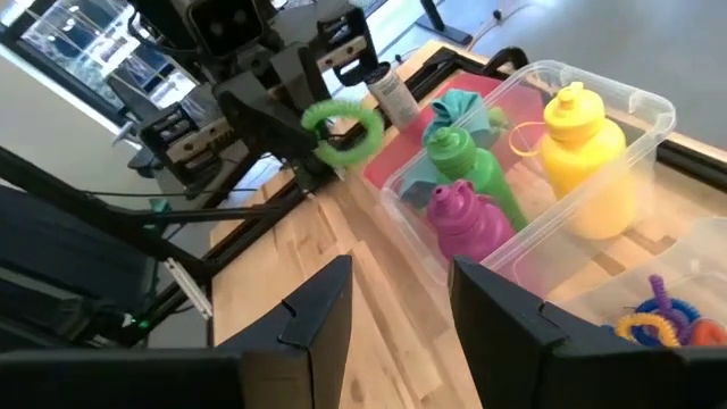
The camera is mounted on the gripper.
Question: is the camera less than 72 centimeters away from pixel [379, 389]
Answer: yes

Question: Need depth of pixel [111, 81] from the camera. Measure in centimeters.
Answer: 298.5 centimeters

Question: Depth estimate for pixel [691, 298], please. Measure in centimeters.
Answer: 34.6 centimeters

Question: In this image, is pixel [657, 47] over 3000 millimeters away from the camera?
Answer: no

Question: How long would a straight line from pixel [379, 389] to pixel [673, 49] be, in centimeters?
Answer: 193.4 centimeters

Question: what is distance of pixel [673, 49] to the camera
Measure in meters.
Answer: 1.578 meters

